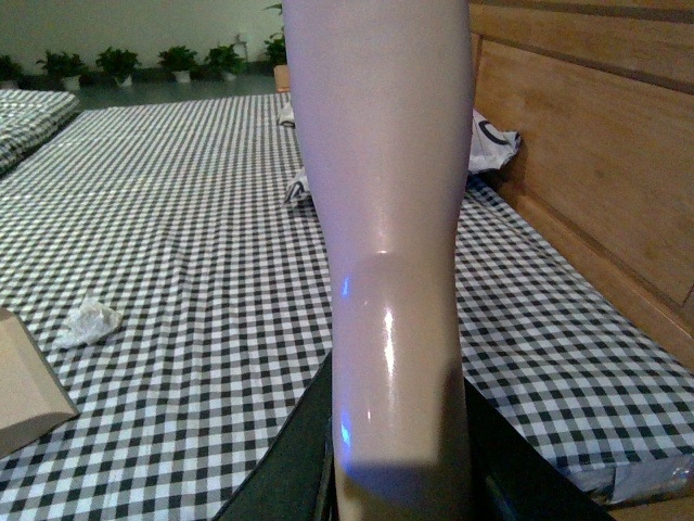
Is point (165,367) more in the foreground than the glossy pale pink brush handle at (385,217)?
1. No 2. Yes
1
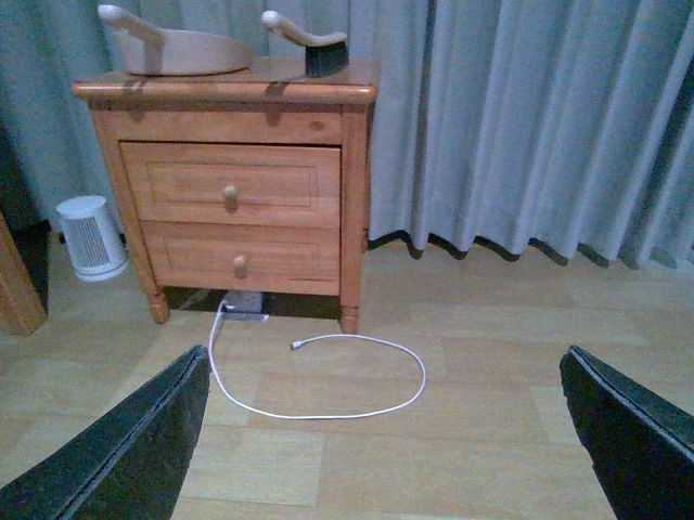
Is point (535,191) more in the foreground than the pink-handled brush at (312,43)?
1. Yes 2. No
2
